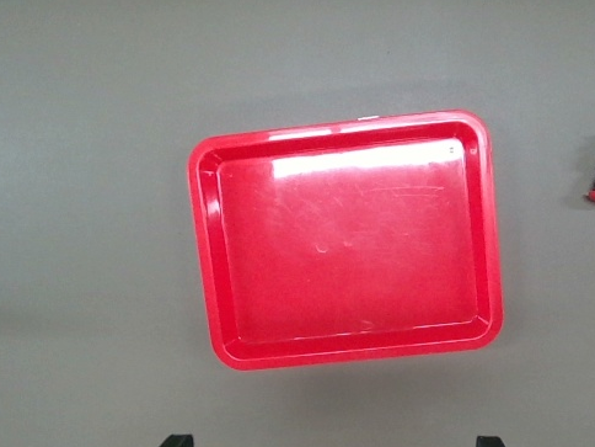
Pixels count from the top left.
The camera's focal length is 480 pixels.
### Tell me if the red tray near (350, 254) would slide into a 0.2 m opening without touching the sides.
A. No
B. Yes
A.

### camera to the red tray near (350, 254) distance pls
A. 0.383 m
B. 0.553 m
B.

